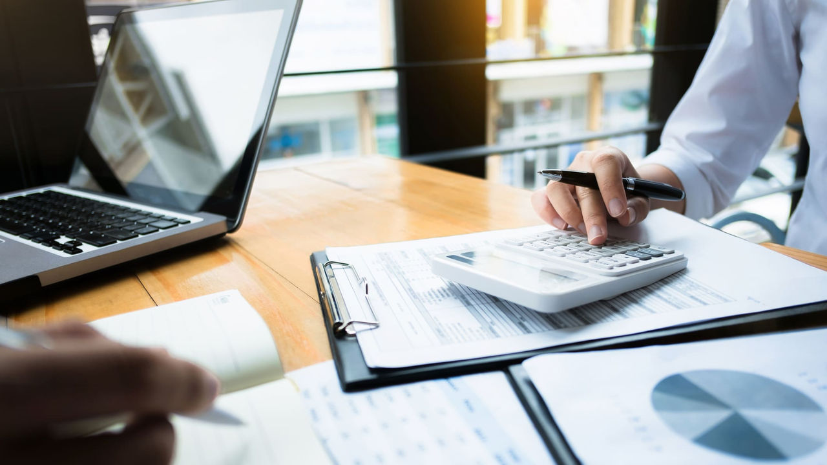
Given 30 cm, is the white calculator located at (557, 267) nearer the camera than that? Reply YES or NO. NO
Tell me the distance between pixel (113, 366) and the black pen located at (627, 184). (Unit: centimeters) I get 46.4 cm.
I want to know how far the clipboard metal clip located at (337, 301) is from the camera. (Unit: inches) 19.1 in from the camera.
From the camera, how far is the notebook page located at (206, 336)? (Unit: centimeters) That's 43.3 cm.
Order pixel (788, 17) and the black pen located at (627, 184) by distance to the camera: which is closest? The black pen located at (627, 184) is closer.
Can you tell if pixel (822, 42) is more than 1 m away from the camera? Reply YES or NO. NO
